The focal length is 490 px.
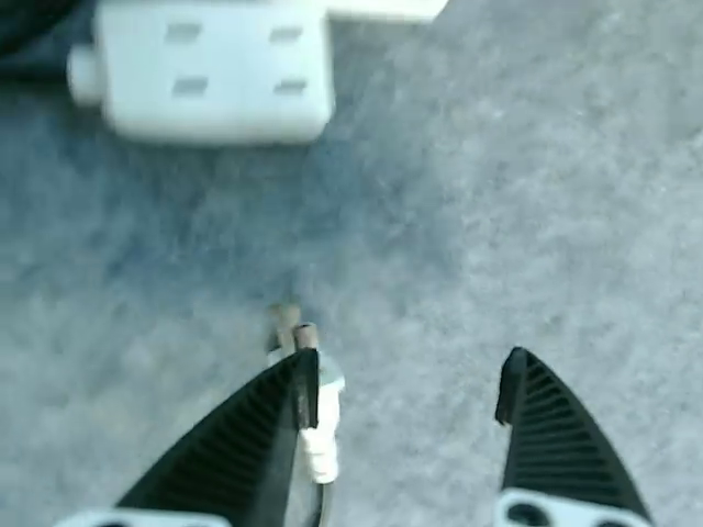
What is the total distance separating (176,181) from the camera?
0.131m

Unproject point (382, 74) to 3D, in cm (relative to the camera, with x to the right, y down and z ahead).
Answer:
(0.5, -5.5, 14.2)

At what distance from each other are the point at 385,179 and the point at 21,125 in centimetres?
9.3

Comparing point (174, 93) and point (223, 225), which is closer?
point (174, 93)

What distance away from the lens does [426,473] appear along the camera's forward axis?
0.165m

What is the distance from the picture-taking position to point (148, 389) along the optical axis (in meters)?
0.136

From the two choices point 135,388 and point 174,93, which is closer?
point 174,93

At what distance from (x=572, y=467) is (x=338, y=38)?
118 mm

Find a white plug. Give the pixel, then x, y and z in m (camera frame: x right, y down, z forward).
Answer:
[320,439], at (-0.013, 0.052, 0.147)

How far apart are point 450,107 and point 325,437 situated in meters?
0.106

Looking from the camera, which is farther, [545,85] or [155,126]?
[545,85]

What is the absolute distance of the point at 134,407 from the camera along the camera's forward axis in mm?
136

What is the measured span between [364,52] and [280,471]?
110 mm

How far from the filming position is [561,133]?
16.2 centimetres

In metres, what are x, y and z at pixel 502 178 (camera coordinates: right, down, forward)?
(0.044, -0.027, 0.158)

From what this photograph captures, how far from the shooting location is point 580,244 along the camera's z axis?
0.170 m

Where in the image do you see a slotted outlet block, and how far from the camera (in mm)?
(210, 71), 109 mm

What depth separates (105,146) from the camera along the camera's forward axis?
125 mm

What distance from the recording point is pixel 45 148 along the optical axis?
12.1 cm
